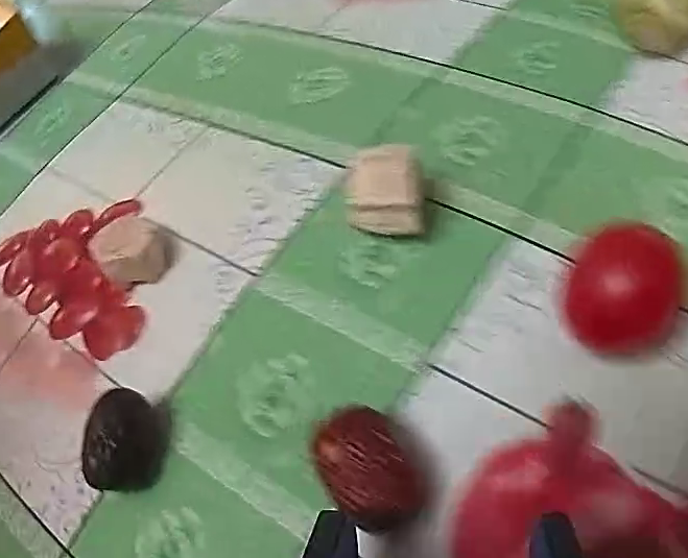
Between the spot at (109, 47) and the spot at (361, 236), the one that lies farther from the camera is the spot at (109, 47).
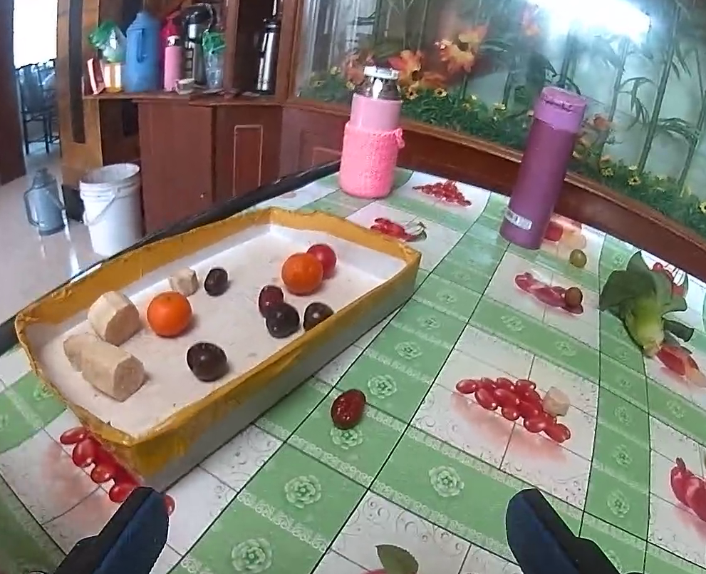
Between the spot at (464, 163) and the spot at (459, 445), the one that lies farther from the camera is the spot at (464, 163).
